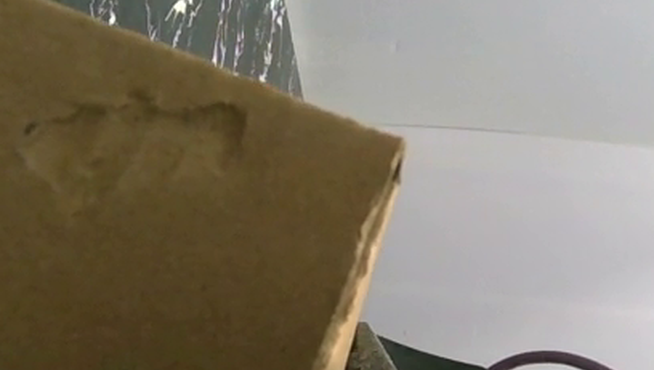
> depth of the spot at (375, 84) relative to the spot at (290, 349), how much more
81.1 cm
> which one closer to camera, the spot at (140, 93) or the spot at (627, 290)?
The spot at (140, 93)
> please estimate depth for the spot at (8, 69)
7.9 cm
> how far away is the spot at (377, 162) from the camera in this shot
7.3 cm
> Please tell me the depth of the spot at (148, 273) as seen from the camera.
7.2 cm
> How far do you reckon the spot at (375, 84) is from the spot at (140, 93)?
81.4 cm
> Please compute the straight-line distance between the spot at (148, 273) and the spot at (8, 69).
2.8 cm
